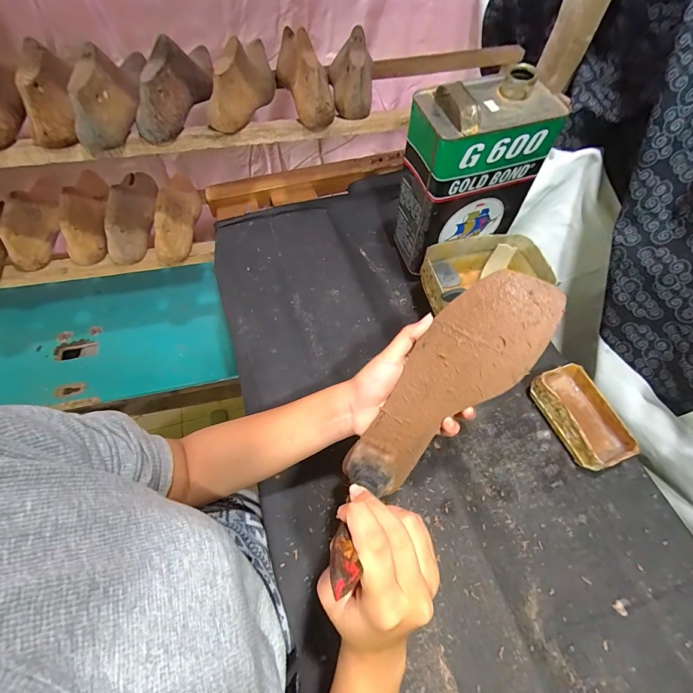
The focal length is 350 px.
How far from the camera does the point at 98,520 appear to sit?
0.209 meters

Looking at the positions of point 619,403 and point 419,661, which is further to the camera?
point 619,403

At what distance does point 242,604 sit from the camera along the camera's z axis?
0.811 ft

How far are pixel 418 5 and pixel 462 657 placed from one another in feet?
3.848

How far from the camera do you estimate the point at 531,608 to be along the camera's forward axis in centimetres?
38.4

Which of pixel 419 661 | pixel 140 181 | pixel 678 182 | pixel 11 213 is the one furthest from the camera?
pixel 140 181

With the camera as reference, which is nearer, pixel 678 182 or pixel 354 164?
pixel 678 182

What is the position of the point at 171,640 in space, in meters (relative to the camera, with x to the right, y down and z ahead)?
(-0.099, 0.165, 0.197)

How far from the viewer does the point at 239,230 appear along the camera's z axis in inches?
25.16

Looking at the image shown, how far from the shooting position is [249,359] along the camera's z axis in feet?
1.671

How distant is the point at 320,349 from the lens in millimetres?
526

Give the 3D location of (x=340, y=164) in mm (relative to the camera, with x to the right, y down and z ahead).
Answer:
(-12, -372, 717)

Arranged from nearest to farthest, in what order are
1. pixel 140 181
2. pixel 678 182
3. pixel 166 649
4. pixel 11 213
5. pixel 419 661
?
1. pixel 166 649
2. pixel 419 661
3. pixel 678 182
4. pixel 11 213
5. pixel 140 181

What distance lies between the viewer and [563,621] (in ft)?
1.255

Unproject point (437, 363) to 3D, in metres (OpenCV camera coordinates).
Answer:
(0.082, 0.015, 0.314)

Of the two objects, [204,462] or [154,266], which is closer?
[204,462]

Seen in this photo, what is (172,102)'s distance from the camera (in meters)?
0.446

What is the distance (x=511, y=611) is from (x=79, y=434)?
44.2 cm

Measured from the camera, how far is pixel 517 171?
0.454 metres

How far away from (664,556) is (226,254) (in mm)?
726

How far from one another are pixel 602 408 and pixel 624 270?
0.236 meters

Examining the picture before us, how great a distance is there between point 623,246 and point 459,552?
50.8 cm

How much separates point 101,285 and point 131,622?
918mm
